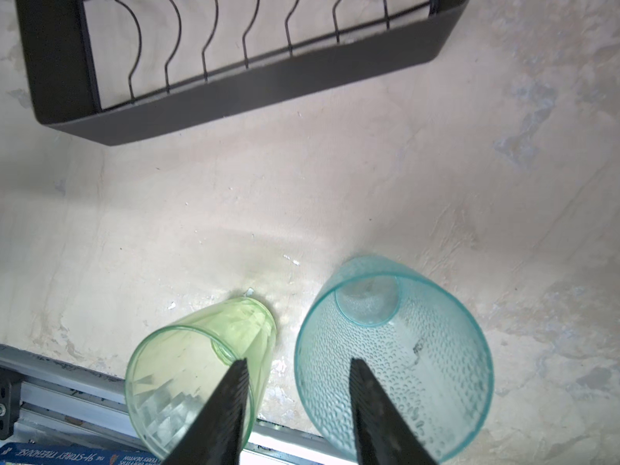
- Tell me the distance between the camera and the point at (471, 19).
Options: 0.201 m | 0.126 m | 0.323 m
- 0.201 m
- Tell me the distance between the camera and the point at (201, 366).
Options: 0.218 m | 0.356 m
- 0.218 m
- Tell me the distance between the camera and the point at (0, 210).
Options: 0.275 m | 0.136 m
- 0.275 m
